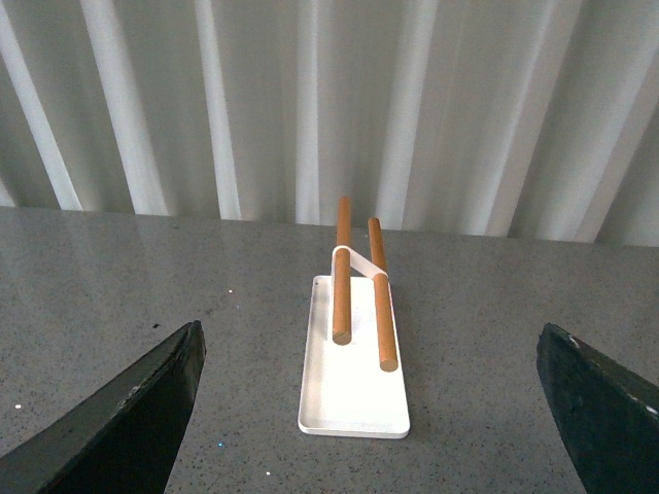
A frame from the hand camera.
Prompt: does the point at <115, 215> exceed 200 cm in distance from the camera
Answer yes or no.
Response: no

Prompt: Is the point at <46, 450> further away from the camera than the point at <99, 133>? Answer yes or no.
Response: no

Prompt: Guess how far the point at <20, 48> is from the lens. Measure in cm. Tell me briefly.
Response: Looks like 59.5 cm.

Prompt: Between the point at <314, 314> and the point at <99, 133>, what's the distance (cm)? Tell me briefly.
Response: approx 51.4 cm

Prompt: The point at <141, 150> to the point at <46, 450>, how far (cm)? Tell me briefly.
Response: Around 71.4 cm, point to point.

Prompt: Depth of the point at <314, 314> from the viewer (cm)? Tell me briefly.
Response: 53.9 cm or so.

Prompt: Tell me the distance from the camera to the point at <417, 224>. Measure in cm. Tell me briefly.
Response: Maybe 75.4 cm.

